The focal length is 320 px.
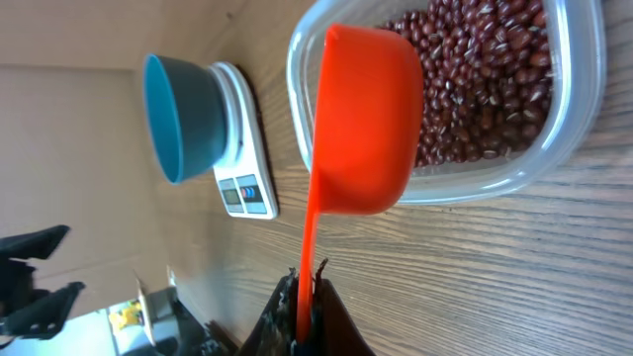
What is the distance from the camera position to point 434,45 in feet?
0.574

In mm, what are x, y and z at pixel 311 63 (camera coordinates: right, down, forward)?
(-2, -74, 212)

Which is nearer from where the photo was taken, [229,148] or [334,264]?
[334,264]

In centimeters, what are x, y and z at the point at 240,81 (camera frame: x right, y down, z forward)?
(-9.1, -11.8, 39.9)

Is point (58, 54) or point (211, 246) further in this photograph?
point (58, 54)

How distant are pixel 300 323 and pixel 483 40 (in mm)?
155

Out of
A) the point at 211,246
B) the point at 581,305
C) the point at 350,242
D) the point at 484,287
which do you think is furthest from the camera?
the point at 211,246

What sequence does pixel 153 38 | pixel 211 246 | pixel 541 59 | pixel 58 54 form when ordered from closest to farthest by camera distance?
1. pixel 541 59
2. pixel 211 246
3. pixel 153 38
4. pixel 58 54

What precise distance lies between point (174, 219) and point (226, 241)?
42.3 centimetres

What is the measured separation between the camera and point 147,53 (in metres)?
0.864

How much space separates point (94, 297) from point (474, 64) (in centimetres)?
124.6

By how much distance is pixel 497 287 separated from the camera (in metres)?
0.203

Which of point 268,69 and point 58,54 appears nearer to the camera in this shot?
point 268,69

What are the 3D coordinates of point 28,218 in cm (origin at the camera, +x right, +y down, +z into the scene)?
(-83.5, 12.2, 92.9)

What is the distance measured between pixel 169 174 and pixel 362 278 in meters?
0.304

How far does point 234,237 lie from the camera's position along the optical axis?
0.565 m

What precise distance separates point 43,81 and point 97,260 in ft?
1.864

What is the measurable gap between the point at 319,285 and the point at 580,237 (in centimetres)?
15.6

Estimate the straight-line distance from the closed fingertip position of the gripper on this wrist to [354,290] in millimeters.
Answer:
243

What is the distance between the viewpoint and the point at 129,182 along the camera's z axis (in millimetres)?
1082

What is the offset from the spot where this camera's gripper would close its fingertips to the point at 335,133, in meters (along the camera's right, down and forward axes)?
(0.006, -0.047, -0.004)

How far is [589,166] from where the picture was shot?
155 millimetres

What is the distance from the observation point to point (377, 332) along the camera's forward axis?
0.998 ft

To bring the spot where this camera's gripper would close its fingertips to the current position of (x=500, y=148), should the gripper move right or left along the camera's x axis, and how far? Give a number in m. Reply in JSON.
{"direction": "right", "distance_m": 0.087}

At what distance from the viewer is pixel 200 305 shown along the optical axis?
2.880ft

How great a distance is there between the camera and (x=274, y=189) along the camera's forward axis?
418 mm

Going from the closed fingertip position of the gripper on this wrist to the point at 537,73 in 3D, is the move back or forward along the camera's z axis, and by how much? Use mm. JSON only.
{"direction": "forward", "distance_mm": 41}
